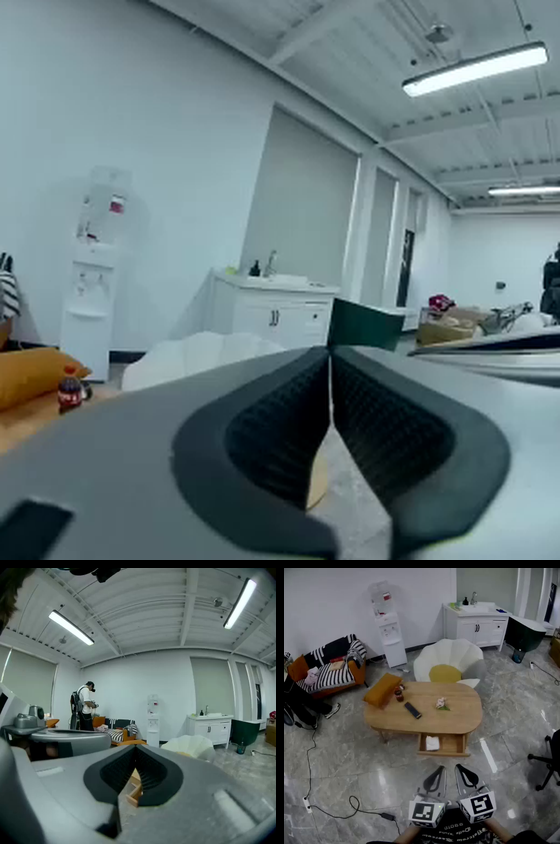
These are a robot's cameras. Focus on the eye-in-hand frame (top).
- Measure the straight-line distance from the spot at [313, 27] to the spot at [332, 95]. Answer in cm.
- About 99.1 centimetres apart.
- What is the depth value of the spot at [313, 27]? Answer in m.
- The depth is 1.465 metres.
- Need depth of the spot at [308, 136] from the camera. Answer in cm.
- Around 268.3 centimetres.
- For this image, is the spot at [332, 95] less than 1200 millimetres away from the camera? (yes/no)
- No.
